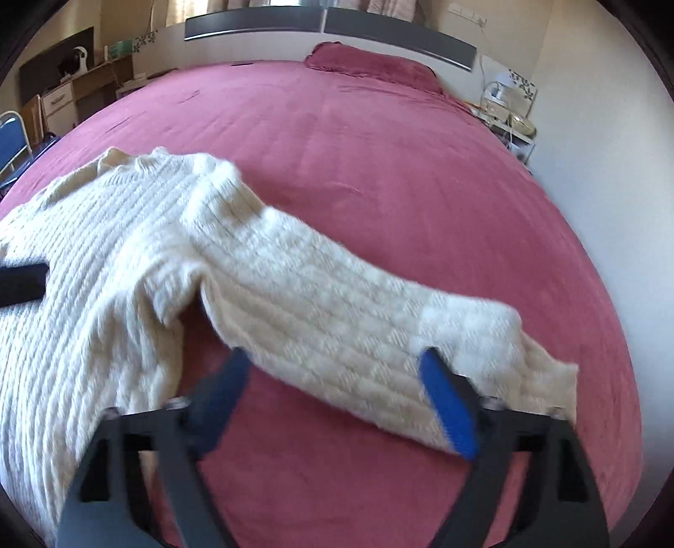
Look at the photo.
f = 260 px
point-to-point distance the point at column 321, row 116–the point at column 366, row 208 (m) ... 0.32
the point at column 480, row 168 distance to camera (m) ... 0.45
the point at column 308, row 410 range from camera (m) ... 0.17
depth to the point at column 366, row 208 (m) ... 0.30
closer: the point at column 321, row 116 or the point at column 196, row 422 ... point at column 196, row 422
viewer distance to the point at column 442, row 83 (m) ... 1.15
